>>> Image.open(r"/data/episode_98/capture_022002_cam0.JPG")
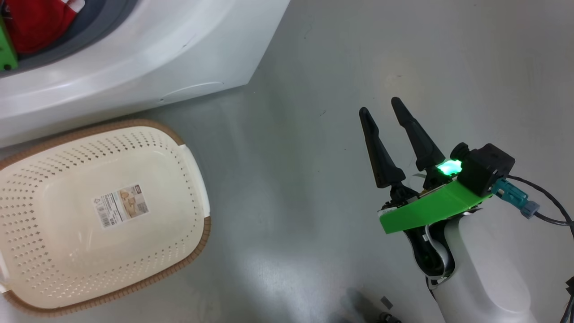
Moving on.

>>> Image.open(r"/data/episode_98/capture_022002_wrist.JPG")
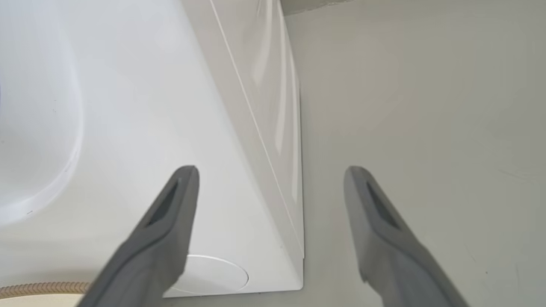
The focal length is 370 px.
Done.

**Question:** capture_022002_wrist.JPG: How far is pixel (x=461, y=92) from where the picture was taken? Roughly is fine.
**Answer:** around 60 cm

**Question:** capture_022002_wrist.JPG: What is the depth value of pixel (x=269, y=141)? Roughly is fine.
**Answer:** around 32 cm

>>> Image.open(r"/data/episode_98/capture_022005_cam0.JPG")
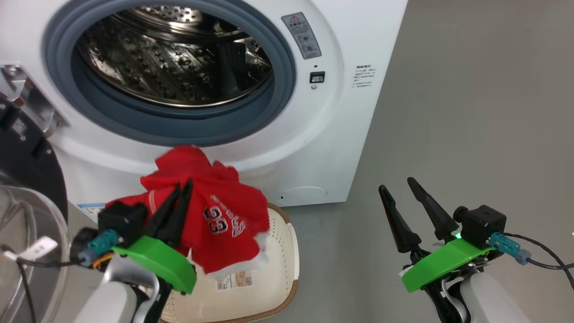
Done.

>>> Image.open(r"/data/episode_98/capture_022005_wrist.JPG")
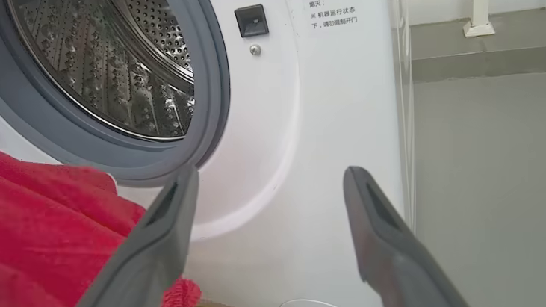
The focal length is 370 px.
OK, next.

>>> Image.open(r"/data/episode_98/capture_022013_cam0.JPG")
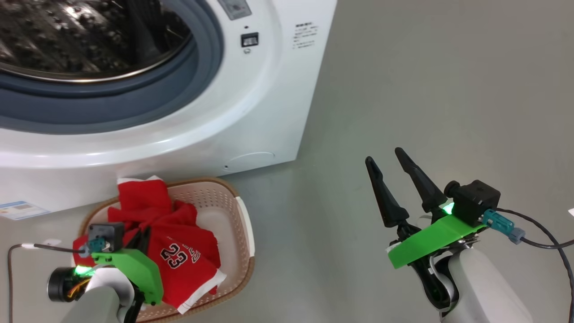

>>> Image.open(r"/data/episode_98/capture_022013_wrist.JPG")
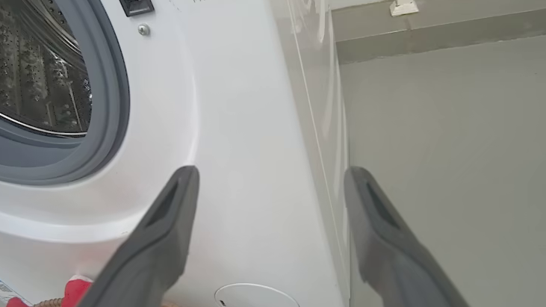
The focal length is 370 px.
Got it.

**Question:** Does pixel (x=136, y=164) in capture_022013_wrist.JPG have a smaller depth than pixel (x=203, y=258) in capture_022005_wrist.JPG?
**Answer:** yes

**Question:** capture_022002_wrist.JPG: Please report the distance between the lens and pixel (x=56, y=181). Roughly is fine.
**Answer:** around 30 cm

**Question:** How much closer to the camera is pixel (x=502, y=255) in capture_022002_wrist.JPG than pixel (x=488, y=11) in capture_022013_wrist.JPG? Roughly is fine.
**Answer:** 45 cm

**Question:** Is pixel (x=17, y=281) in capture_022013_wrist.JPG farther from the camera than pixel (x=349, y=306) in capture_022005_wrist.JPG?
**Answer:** yes

